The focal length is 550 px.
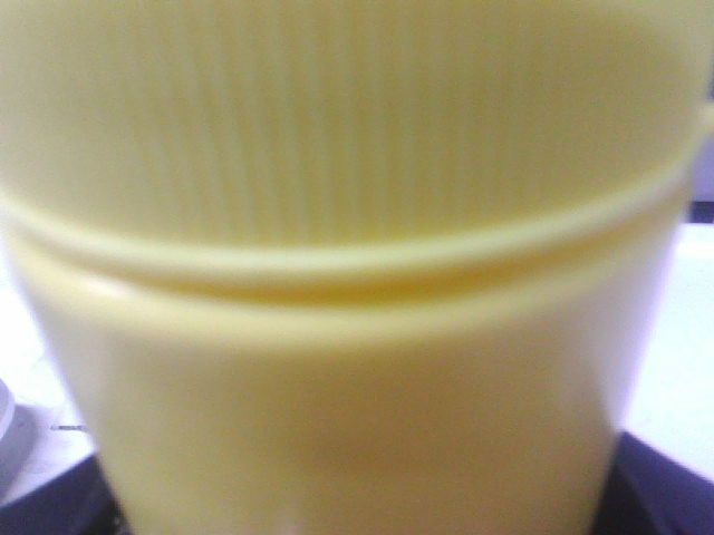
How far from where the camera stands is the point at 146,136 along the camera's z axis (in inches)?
7.00

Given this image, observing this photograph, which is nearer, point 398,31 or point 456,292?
point 398,31

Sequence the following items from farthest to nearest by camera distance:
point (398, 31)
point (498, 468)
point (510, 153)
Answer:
point (510, 153), point (398, 31), point (498, 468)

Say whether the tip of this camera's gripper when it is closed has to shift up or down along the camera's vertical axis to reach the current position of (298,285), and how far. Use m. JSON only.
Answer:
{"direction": "up", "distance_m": 0.021}

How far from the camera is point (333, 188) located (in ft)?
0.588

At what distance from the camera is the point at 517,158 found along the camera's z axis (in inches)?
7.10

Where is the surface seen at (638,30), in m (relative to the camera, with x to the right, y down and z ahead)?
(0.092, -0.072, 0.178)

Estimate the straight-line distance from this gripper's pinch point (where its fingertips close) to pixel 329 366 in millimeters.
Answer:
17

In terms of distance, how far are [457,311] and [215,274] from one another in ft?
0.274

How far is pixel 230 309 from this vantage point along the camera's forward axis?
0.172m

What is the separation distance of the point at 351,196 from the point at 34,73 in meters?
0.104

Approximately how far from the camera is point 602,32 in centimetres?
17.1

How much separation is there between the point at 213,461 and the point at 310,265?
111 mm

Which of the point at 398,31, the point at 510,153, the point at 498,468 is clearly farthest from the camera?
the point at 510,153

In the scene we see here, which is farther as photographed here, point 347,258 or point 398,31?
point 347,258

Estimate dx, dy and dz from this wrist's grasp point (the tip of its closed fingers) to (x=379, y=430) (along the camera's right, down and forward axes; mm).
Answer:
(3, 5, 0)

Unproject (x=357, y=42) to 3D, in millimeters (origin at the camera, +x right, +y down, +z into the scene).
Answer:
(1, -60, 157)

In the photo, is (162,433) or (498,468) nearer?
(498,468)

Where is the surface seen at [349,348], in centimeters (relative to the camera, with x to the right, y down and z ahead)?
(-0.1, 2.3, 13.7)

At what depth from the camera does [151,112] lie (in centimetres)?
17.2

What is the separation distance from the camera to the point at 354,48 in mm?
157

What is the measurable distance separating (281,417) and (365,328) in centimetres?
4.4

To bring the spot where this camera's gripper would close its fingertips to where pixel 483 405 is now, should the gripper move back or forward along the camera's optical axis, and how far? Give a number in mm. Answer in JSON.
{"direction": "back", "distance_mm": 23}

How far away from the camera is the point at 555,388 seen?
6.06 inches

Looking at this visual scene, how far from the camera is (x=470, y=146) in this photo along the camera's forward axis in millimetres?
175

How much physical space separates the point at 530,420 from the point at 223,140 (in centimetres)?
12.7
